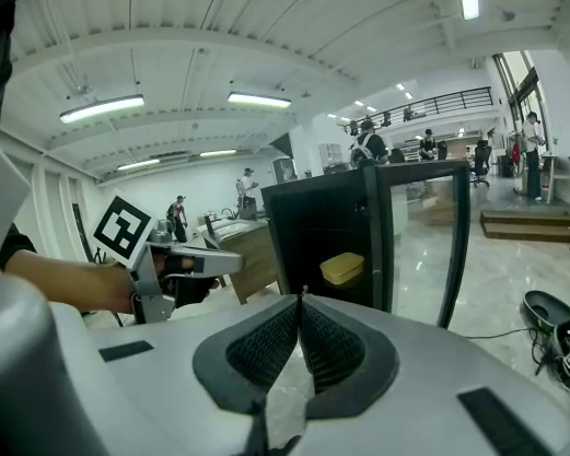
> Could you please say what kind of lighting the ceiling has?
Long, bright strip lights
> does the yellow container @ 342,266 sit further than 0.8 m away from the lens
No.
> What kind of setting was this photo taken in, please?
A large indoor workspace
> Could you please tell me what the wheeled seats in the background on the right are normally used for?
Sitting on, usually at a desk
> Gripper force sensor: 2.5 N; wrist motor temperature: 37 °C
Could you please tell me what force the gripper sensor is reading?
2.5 N
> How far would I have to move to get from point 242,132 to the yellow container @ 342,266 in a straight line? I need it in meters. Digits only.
5.1
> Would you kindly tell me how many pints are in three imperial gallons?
24 pints
